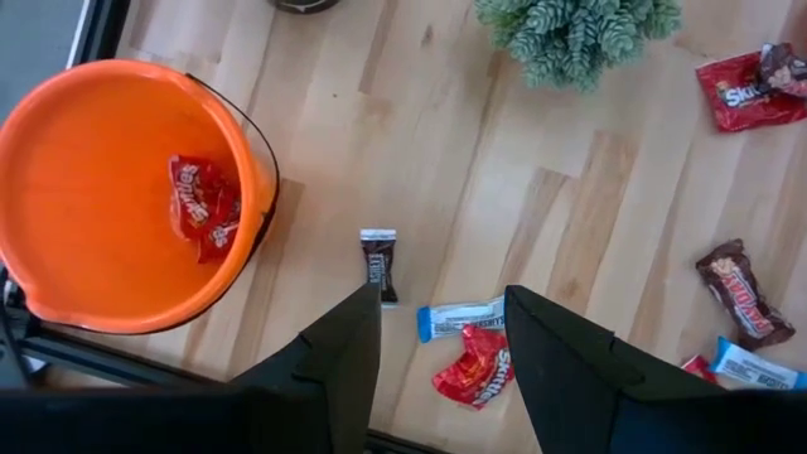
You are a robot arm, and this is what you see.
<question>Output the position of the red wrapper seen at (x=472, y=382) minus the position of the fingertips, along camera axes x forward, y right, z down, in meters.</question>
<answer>(0.249, 0.047, 0.114)</answer>
